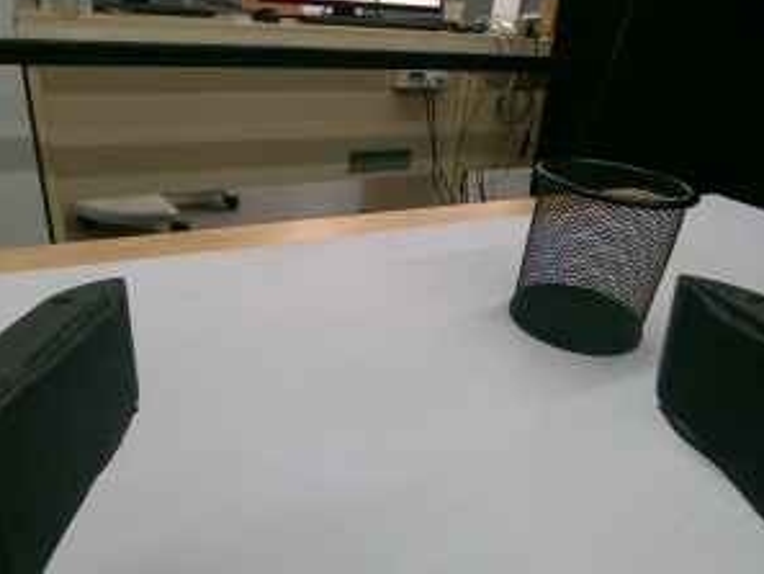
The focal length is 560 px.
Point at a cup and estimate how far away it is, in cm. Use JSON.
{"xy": [613, 207], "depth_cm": 29.4}
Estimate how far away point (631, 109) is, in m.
1.48
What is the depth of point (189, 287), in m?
0.38
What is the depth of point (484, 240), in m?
0.49
